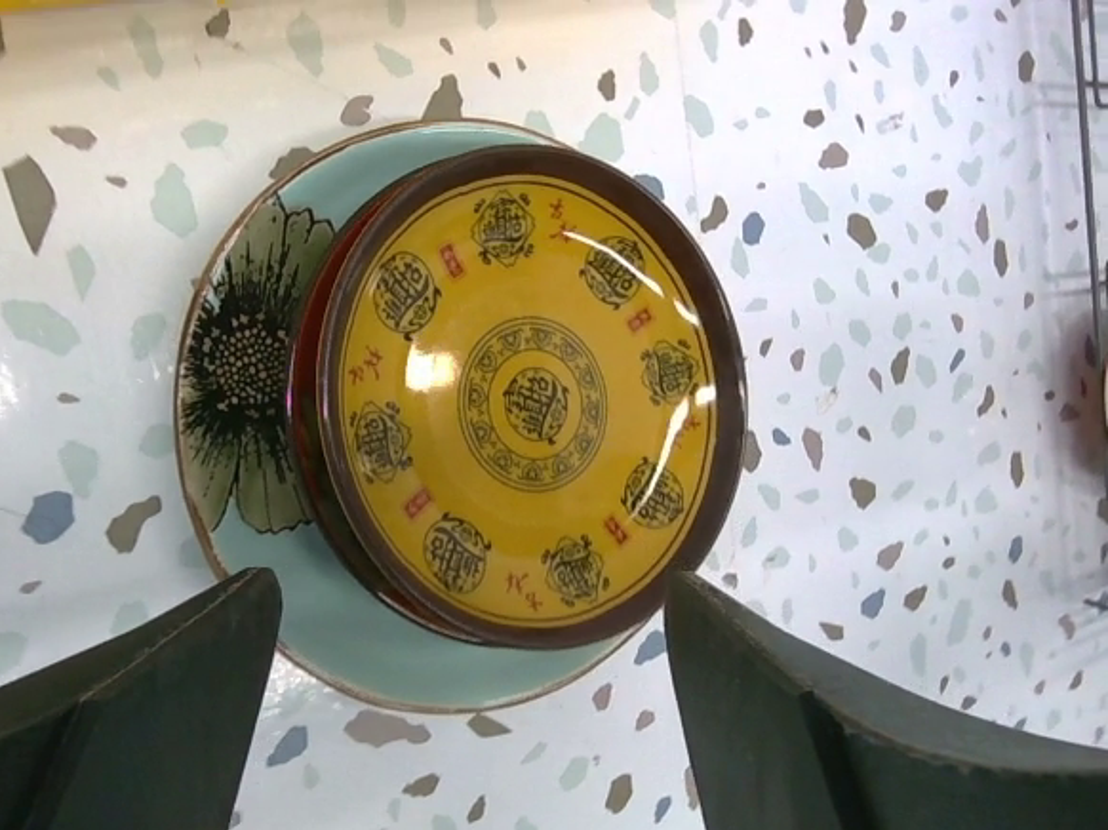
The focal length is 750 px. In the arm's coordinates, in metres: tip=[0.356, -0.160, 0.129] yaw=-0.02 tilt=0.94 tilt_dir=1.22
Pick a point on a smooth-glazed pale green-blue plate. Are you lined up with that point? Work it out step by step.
Smooth-glazed pale green-blue plate: pixel (349, 638)
Spot straight below the gripper: (395, 560)
Error right in the picture ≈ -0.002 m
Error up in the picture ≈ -0.028 m
Picture right, in the arm's axes = (cos(yaw), sin(yaw)) = (cos(-0.02), sin(-0.02)) = (1.000, -0.020)
Picture up, in the arm's axes = (-sin(yaw), cos(yaw)) = (0.020, 1.000)
Move = error right × picture right + error up × picture up = -0.002 × (1.000, -0.020) + (-0.028) × (0.020, 1.000) = (-0.003, -0.028) m
Target = tip + move = (0.356, -0.160) + (-0.003, -0.028) = (0.353, -0.188) m
Length of the move = √((-0.003)² + (-0.028)²) = 0.028 m
Lined up (within 0.02 m)? 0.028 ≥ 0.02, so no
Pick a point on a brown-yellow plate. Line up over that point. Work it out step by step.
Brown-yellow plate: pixel (530, 362)
Spot straight below the gripper: (395, 560)
Error right in the picture ≈ 0.049 m
Error up in the picture ≈ 0.059 m
Picture right, in the arm's axes = (cos(yaw), sin(yaw)) = (cos(-0.02), sin(-0.02)) = (1.000, -0.020)
Picture up, in the arm's axes = (-sin(yaw), cos(yaw)) = (0.020, 1.000)
Move = error right × picture right + error up × picture up = 0.049 × (1.000, -0.020) + 0.059 × (0.020, 1.000) = (0.050, 0.058) m
Target = tip + move = (0.356, -0.160) + (0.050, 0.058) = (0.406, -0.102) m
Length of the move = √(0.050² + 0.058²) = 0.077 m
Lined up before moving (within 0.02 m)? 0.077 ≥ 0.02, so no
